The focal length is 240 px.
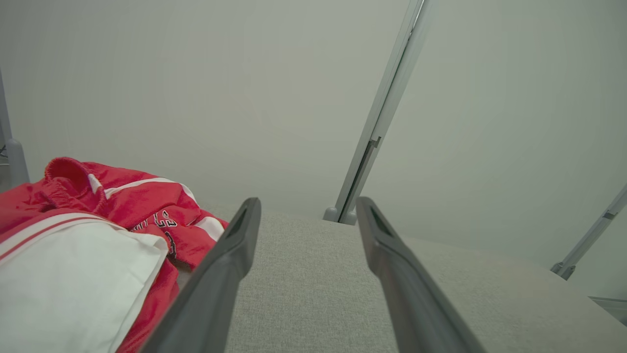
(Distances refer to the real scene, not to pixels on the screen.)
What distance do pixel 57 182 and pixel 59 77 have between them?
57.2 cm

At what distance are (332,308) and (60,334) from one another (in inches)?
8.96

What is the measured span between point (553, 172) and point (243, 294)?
1074mm

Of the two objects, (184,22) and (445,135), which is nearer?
(184,22)

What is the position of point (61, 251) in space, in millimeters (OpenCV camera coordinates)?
(-190, 49, 170)

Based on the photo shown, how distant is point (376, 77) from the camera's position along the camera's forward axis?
637 millimetres

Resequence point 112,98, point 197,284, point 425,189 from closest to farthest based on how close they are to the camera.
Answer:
point 197,284 → point 112,98 → point 425,189

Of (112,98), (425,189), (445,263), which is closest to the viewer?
(445,263)

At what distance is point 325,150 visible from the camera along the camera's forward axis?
71.3cm

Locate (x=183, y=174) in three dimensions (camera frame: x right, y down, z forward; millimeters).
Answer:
(-387, -36, 707)

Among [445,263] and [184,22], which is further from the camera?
[184,22]

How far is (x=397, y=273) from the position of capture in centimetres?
6.9

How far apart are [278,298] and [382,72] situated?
0.608 metres

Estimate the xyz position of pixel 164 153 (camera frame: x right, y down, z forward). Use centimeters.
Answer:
(-42.6, -9.3, 67.5)

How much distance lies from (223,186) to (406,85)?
23.79 inches

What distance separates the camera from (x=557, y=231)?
0.914 metres

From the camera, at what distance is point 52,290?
0.154 metres

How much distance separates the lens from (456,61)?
630mm

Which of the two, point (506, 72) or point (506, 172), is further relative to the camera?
point (506, 172)

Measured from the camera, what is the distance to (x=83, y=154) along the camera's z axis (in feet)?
2.148

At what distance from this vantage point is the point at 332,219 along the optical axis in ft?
2.647

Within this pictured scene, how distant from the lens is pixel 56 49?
21.23 inches

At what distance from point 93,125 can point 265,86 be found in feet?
1.577
